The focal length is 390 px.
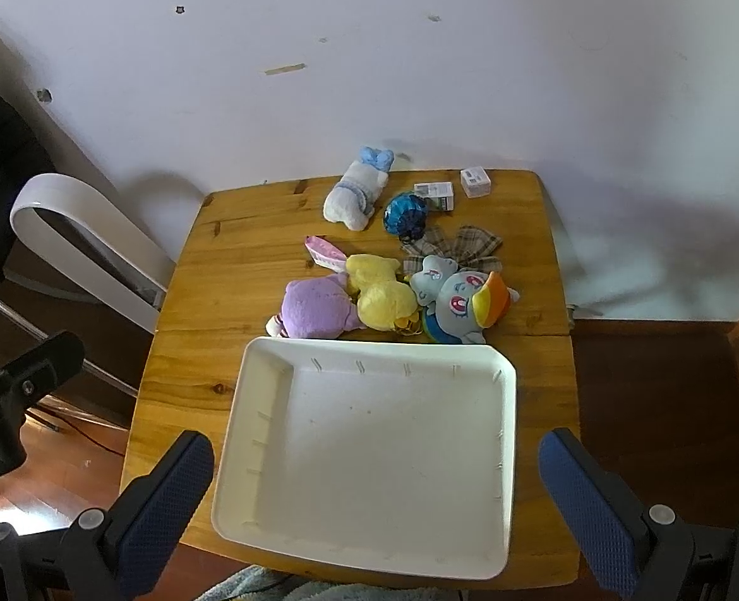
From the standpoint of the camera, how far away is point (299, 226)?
62.4 centimetres

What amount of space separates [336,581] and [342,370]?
25.3cm

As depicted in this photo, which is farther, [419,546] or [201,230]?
[201,230]

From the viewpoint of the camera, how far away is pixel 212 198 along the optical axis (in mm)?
655

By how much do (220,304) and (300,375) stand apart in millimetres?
170

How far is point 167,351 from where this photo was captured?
0.484 m

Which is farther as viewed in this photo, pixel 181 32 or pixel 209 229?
pixel 209 229

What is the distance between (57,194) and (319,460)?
529 millimetres

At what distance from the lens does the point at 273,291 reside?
1.801ft

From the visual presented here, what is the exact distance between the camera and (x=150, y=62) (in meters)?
0.422

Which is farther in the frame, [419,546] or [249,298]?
[249,298]

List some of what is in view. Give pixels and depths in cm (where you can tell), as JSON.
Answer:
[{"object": "blue pony plush", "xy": [456, 307]}, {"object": "pink pouch", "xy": [323, 251]}, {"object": "white tray", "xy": [371, 562]}, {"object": "yellow plush", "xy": [381, 293]}, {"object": "wooden table", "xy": [181, 353], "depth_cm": 48.3}, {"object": "blue ball", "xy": [403, 213]}]

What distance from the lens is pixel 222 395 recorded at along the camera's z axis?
0.455m

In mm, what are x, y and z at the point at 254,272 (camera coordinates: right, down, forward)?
(-173, -43, 566)

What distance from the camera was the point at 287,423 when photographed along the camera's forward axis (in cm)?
43.1

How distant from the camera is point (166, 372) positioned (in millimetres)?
467

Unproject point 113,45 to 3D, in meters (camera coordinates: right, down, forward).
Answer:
(-0.372, -0.370, 0.377)

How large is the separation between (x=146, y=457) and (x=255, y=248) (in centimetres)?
35.2
